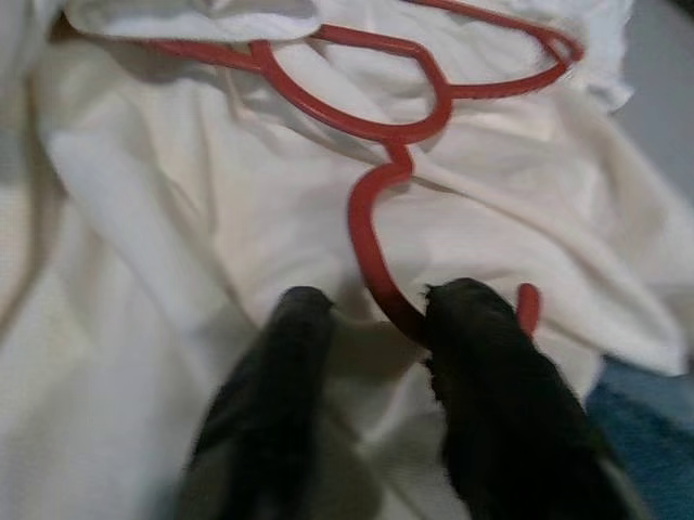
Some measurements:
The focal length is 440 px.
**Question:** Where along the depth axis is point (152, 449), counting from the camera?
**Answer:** Approx. 3.6 inches.

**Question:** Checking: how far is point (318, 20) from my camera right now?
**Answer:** Approx. 6.8 inches.

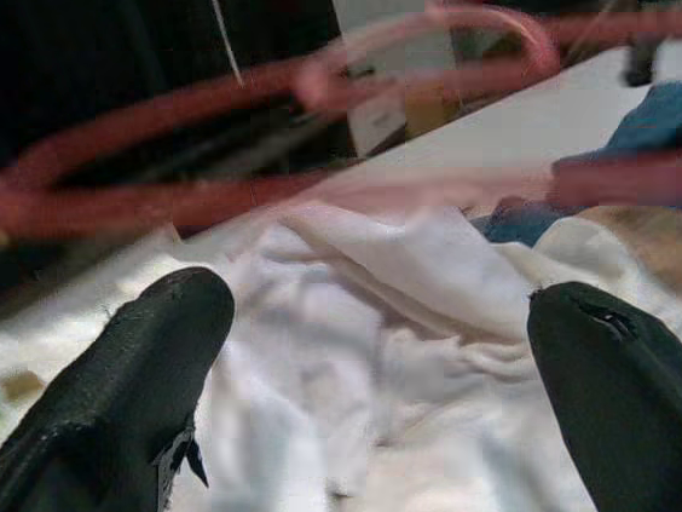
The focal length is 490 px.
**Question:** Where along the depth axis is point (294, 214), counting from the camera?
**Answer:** Approx. 8.0 inches.

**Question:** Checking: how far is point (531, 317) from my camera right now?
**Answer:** Approx. 4.1 inches.

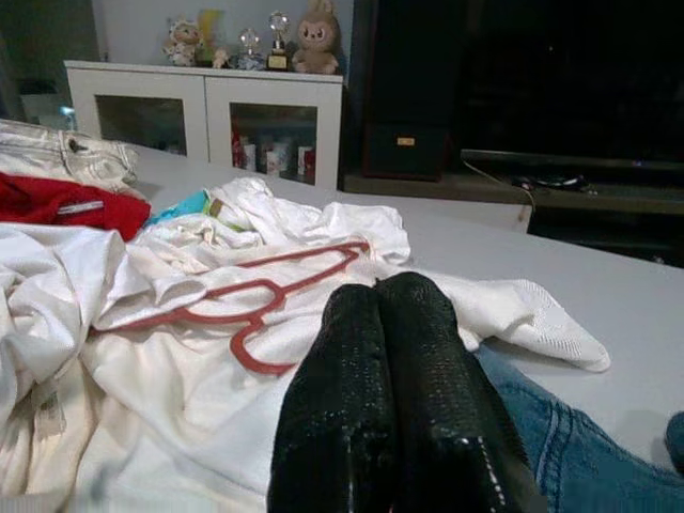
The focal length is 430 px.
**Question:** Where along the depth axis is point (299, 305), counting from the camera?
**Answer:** Approx. 12.9 inches.

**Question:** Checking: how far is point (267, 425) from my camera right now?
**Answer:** Approx. 7.8 inches.

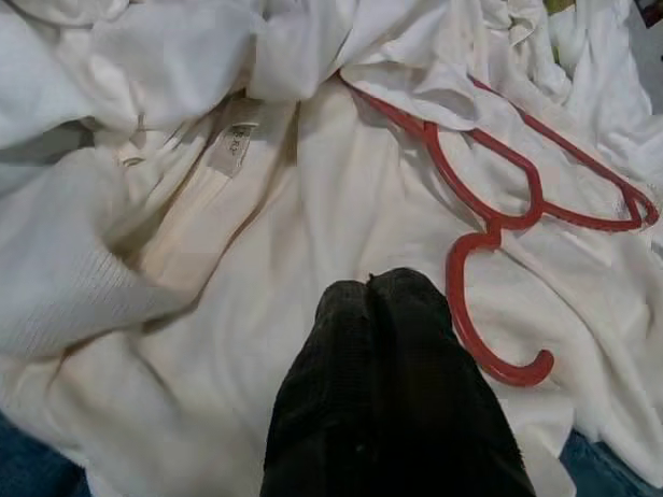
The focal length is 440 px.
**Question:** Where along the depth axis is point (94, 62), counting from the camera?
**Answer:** Approx. 6.2 inches.

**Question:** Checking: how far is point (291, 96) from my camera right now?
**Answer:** Approx. 6.4 inches.

